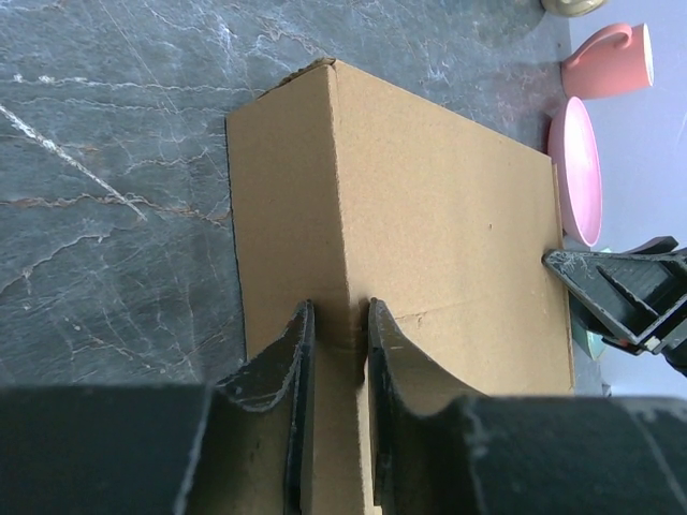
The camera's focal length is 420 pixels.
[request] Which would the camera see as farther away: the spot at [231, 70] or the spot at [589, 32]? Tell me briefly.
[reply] The spot at [589, 32] sits farther back.
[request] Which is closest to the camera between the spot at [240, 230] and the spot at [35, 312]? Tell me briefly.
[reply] The closer one is the spot at [35, 312].
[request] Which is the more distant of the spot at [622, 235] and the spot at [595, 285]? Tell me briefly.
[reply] The spot at [622, 235] is more distant.
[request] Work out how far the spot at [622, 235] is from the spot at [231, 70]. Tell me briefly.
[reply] ~0.697 m
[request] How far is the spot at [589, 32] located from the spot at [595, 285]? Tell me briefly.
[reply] Roughly 0.595 m.
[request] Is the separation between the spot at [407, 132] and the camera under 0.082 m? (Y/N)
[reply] N
